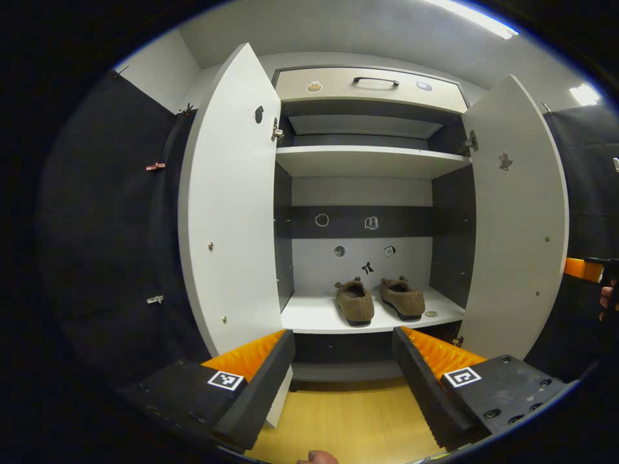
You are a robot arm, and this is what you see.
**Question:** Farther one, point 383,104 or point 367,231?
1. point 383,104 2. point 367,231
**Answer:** 2

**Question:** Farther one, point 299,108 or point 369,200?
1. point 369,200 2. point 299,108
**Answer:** 1

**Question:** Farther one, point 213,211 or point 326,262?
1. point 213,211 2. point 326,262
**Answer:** 2

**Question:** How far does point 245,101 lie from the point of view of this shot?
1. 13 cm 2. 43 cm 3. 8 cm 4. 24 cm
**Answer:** 4

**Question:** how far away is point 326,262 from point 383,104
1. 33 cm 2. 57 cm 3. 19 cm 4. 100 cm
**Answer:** 2

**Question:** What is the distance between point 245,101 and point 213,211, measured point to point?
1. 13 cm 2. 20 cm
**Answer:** 2

